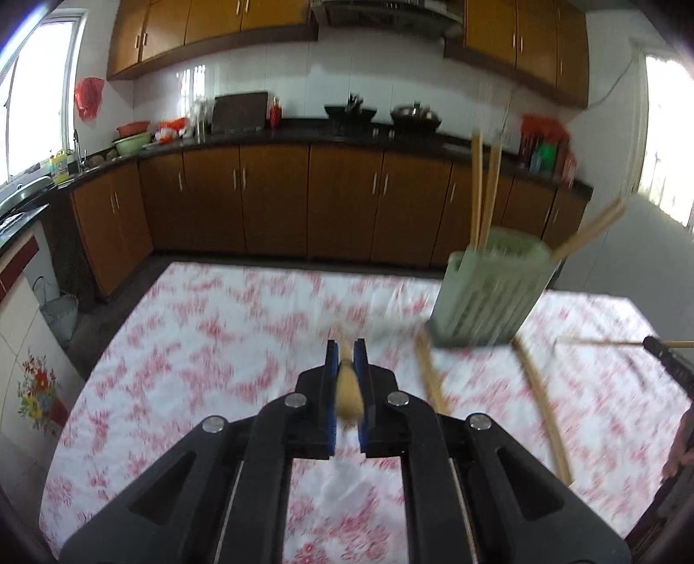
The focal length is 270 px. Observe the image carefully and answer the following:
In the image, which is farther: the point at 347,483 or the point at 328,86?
the point at 328,86

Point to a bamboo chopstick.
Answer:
(349, 390)

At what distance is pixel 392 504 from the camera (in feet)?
0.52

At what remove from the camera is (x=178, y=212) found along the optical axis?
1360mm

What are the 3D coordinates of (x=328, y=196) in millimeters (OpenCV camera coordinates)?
(-87, -448, 1333)

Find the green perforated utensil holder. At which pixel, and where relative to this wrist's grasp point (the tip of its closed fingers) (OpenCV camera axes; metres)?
(485, 295), offset (0.149, -0.021, 0.125)

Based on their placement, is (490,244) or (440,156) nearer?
(490,244)

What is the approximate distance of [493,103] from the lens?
1391 millimetres

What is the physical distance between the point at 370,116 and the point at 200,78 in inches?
53.10

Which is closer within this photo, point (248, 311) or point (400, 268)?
point (248, 311)

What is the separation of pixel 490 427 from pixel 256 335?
28.5 cm

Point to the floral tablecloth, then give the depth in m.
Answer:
(216, 347), 0.279 m

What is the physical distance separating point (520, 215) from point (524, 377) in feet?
4.77

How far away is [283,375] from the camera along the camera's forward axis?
0.859 ft

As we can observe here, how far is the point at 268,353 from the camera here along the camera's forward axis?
0.930 feet

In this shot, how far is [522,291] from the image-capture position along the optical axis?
25.4 centimetres

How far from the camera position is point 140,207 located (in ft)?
4.19

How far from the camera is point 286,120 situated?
153.3cm

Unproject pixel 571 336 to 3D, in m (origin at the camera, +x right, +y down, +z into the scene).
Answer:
(0.398, 0.094, 0.336)

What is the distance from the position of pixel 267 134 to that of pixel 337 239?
723 millimetres
